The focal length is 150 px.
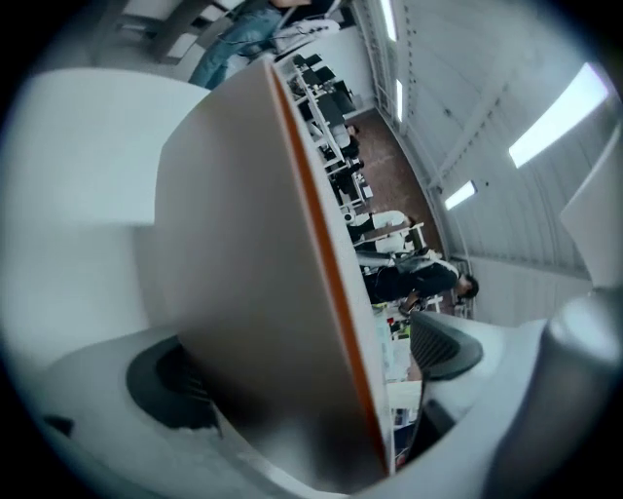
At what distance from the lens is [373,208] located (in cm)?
400.2

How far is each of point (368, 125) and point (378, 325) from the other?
5.595 m

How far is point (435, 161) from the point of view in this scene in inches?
103.13

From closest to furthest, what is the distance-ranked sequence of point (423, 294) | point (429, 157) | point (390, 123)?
point (423, 294) < point (429, 157) < point (390, 123)

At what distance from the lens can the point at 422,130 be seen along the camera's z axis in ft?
8.044

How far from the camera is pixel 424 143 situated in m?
2.702

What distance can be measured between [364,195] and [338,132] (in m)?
2.383

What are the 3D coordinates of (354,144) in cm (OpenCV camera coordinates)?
(73.6, -188.7, 232.8)

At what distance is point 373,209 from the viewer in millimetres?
4002

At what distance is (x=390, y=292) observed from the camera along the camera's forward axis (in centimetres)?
114.4

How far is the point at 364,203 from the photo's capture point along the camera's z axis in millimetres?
3839

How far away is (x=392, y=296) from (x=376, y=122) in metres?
5.452

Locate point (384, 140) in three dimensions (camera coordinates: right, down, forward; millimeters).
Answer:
(2191, -3328, 3735)

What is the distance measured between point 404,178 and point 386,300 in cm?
400.6

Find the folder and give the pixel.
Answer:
[244,274]

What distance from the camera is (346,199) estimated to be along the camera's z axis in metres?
4.247

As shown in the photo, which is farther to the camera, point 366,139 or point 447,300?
point 366,139

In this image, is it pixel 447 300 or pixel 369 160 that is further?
pixel 369 160
